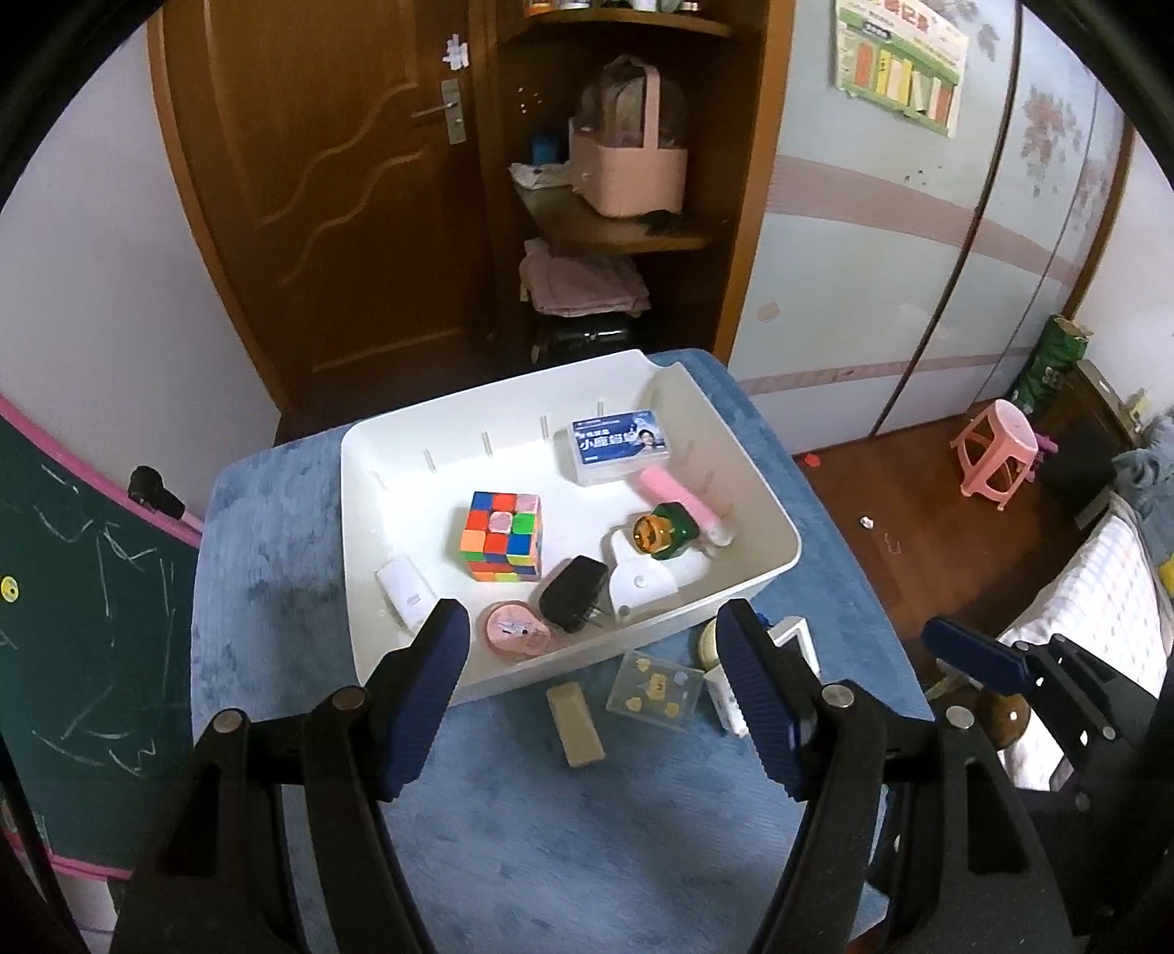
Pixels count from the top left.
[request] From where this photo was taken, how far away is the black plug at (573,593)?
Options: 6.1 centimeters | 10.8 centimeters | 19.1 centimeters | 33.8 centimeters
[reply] 33.8 centimeters
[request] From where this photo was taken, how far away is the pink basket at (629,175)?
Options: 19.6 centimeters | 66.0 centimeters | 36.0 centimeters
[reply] 66.0 centimeters
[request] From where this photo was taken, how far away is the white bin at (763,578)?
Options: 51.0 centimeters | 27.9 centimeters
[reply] 27.9 centimeters
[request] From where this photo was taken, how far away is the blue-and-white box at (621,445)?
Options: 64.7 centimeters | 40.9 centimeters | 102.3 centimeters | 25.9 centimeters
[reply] 40.9 centimeters
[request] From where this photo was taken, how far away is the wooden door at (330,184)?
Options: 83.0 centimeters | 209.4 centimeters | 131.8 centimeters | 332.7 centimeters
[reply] 83.0 centimeters
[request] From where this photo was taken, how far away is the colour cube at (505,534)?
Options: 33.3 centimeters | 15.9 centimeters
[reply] 33.3 centimeters
